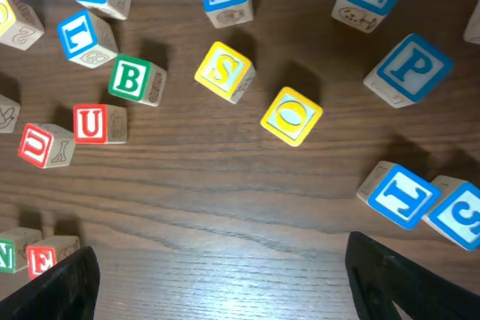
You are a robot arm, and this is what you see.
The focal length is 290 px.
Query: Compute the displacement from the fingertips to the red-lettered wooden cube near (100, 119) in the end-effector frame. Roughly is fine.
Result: Left by 9 cm, up by 1 cm, forward by 14 cm.
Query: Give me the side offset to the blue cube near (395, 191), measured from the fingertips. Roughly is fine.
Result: Right by 11 cm.
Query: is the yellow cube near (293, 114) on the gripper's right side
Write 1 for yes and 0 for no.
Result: 1
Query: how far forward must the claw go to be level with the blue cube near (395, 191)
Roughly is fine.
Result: 8 cm.
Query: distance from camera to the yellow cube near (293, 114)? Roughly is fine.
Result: 18 cm.
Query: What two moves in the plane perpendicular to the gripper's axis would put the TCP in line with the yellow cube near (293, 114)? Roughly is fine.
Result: Right by 5 cm, up by 2 cm.
